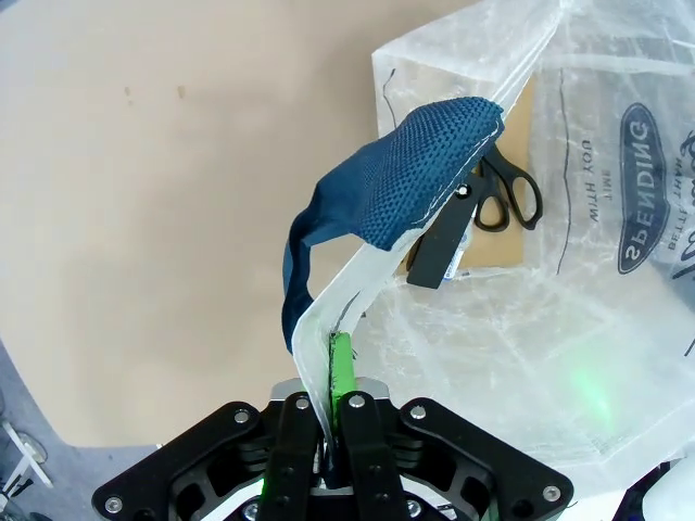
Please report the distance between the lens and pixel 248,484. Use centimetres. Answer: 10.7 centimetres
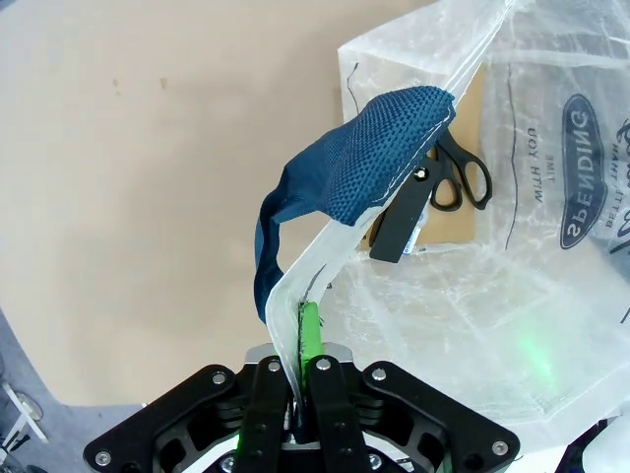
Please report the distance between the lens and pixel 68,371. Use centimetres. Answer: 40.4 centimetres
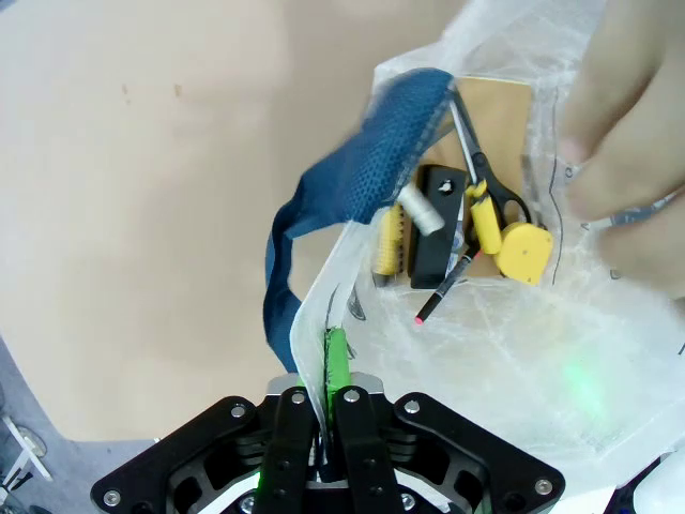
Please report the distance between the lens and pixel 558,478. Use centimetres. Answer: 7.9 centimetres
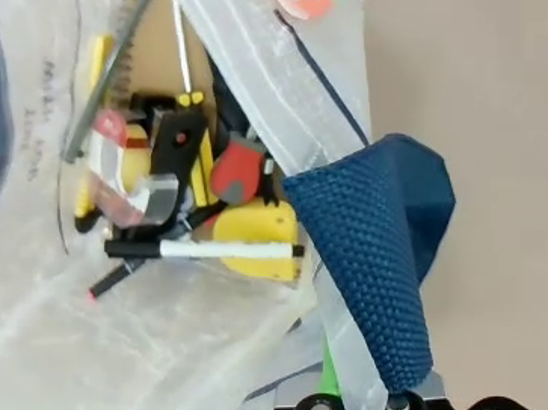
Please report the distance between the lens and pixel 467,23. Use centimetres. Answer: 37.0 centimetres
